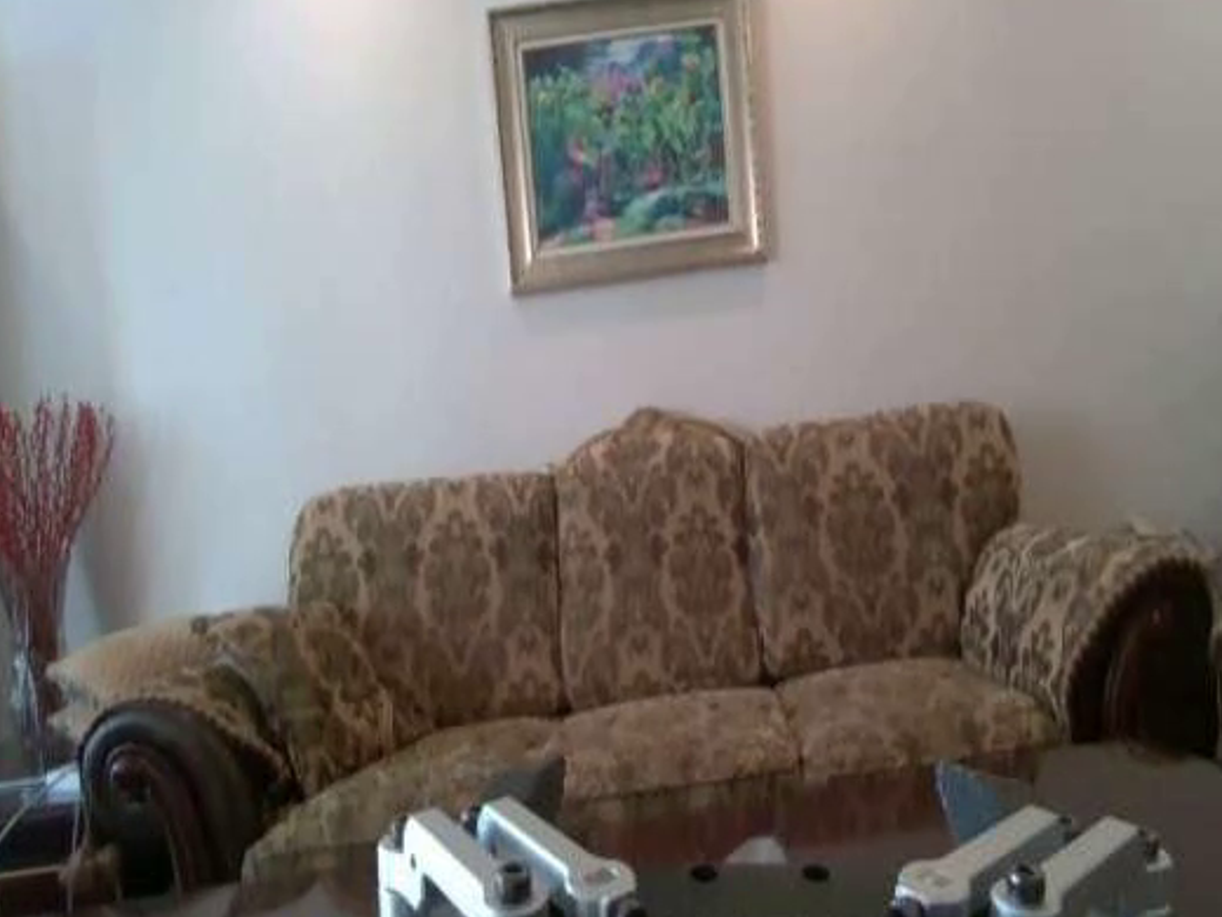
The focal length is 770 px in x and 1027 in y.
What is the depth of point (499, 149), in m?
2.308
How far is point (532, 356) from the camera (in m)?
2.354
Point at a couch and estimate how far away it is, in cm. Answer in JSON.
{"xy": [626, 624], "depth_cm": 201.7}
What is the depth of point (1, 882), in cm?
152.8
